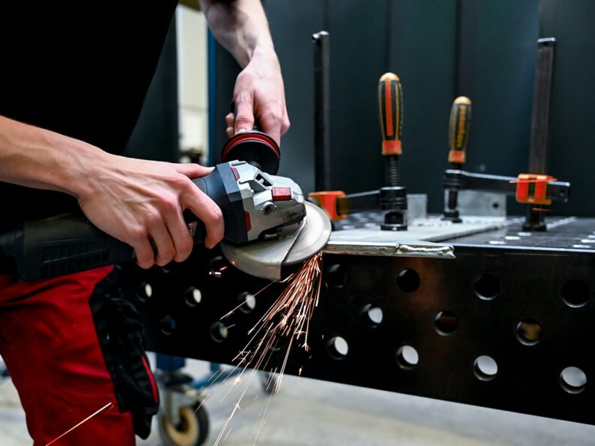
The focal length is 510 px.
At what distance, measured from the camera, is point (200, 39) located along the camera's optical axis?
5152 mm

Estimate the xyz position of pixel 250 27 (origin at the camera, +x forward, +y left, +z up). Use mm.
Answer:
(1145, 105, 436)

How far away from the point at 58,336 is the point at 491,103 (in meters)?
1.88

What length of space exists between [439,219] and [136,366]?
3.27ft

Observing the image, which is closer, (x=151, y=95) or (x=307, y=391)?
(x=307, y=391)

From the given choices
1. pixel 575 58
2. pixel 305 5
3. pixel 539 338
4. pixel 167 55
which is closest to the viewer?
pixel 539 338

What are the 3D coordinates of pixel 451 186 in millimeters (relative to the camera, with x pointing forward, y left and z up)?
(1465, -442, 105)

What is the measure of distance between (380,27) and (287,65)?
1.52 feet

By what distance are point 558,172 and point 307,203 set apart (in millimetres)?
1565

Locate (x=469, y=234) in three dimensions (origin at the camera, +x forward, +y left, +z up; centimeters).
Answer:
(110, -37, -3)

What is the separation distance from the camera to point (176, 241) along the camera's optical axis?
71 cm

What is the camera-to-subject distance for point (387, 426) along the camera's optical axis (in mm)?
1648

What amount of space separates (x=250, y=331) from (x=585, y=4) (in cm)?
184

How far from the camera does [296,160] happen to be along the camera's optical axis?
2.46 metres

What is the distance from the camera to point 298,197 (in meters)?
0.77

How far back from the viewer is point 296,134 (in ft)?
8.00

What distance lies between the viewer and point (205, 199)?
27.8 inches

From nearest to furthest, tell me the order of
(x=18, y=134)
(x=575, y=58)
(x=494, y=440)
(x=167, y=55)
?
(x=18, y=134)
(x=494, y=440)
(x=575, y=58)
(x=167, y=55)

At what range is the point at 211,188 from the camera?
73 centimetres

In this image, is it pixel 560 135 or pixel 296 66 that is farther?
pixel 296 66

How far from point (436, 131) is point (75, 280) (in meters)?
1.75

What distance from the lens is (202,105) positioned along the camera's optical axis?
5.26 m

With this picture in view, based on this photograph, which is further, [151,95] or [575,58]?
[151,95]
